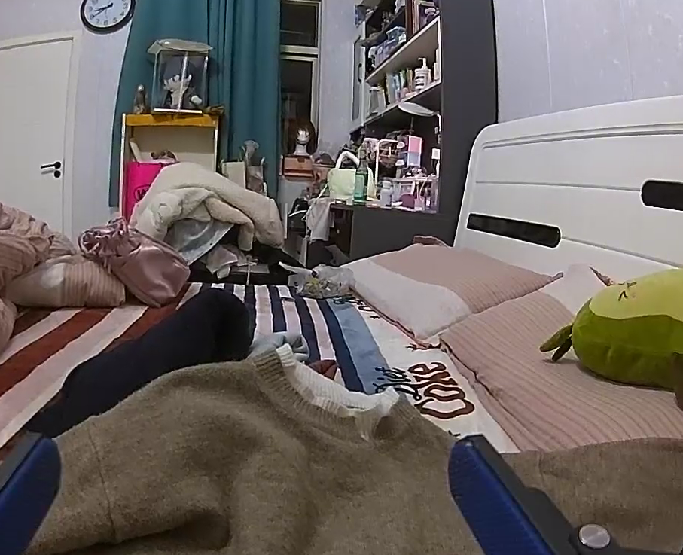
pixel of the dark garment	<168, 351>
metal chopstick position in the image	No metal chopstick in this image.
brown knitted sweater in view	Y.
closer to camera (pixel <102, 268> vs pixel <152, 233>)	Pixel <102, 268>.
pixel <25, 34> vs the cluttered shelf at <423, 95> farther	Pixel <25, 34>.
